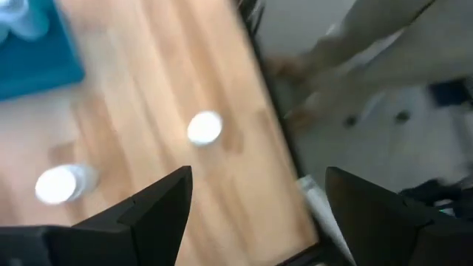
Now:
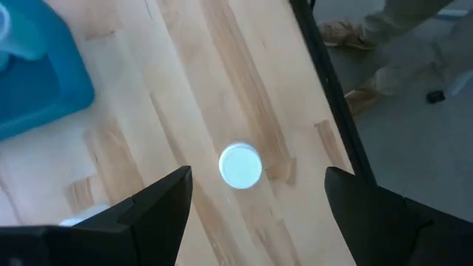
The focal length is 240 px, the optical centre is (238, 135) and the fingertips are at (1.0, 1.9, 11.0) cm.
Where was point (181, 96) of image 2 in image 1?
[158, 81]
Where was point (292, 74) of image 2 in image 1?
[241, 75]
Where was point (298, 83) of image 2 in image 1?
[246, 81]
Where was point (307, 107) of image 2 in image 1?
[251, 99]
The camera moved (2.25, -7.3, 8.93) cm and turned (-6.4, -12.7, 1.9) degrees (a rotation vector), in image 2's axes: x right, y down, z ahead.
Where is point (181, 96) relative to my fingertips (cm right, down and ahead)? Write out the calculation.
In image 1: (158, 81)
Lens distortion: small
With the camera's turn undone = (158, 81) rotated by (6.4, 12.7, -1.9) degrees = (210, 57)
Disparity in y = 57 - 96 = -39 px
Pixels from centre = 57 - 135 = -78 px
Depth = (focal length * move down - pixels from centre * move ahead) / disparity = (240 * (-7.3) - (-78) * 8.93) / (-39) = (-1752 - (-696.54)) / (-39) = -1055.46 / (-39) = 27.1 cm
Right of the camera = (x - centre x) * depth / focal length = (181 - 238) * 27.1 / 240 = -6.4 cm
Down from the camera = (y - centre y) * depth / focal length = (96 - 135) * 27.1 / 240 = -4.4 cm
From the fingertips = (right, down, depth) - fingertips = (-6.4, -4.4, 27.1) - (1.0, 1.9, 11.0) = (-7.4, -6.3, 16.1) cm
Would closing now pinch that exact spot? no
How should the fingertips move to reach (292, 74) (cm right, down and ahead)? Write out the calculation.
In image 1: (241, 75)
Lens distortion: small
With the camera's turn undone = (241, 75) rotated by (6.4, 12.7, -1.9) degrees = (294, 42)
Disparity in y = 42 - 74 = -32 px
Pixels from centre = 42 - 135 = -93 px
Depth = (focal length * move down - pixels from centre * move ahead) / disparity = (240 * (-7.3) - (-93) * 8.93) / (-32) = (-1752 - (-830.49)) / (-32) = -921.51 / (-32) = 28.8 cm
Right of the camera = (x - centre x) * depth / focal length = (292 - 238) * 28.8 / 240 = 6.5 cm
Down from the camera = (y - centre y) * depth / focal length = (74 - 135) * 28.8 / 240 = -7.3 cm
From the fingertips = (right, down, depth) - fingertips = (6.5, -7.3, 28.8) - (1.0, 1.9, 11.0) = (5.5, -9.2, 17.8) cm
Would closing now pinch that exact spot? no
